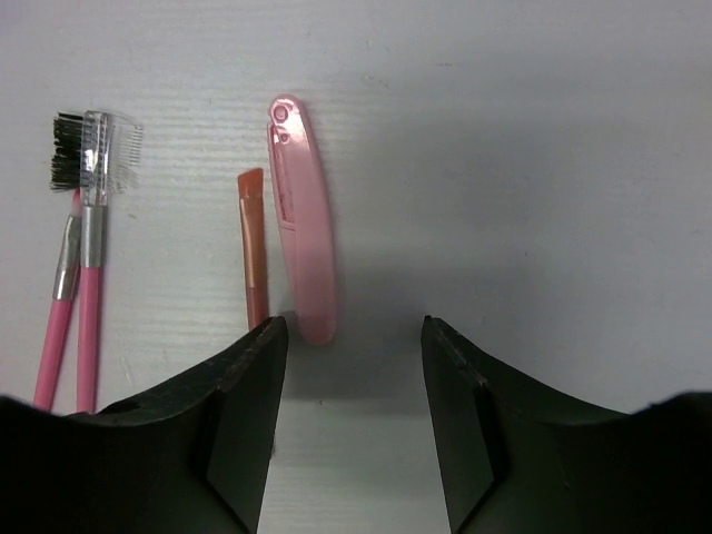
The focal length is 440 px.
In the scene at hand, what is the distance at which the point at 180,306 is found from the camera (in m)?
0.15

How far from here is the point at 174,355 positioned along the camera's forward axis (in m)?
0.15

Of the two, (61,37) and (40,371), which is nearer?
(61,37)

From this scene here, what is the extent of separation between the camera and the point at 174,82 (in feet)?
0.44

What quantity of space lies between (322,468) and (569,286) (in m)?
0.11

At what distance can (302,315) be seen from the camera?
146mm

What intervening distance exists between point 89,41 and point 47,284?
8.0 cm

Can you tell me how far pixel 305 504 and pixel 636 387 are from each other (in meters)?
0.13

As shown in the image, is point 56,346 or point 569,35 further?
point 56,346

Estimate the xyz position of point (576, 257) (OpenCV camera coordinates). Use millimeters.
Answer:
(74, -3, 143)

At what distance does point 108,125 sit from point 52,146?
0.02m

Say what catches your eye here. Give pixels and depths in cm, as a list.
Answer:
- flat pink stick [302, 217]: 13.9 cm
- thin orange brush [254, 245]: 14.3 cm

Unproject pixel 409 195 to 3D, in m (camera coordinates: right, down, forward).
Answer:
(0.018, -0.022, 0.140)

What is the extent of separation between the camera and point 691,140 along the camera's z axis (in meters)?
0.14

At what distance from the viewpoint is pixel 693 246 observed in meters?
0.14

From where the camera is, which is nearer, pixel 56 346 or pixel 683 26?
pixel 683 26

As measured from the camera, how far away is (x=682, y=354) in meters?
0.15

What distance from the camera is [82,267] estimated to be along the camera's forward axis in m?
0.14
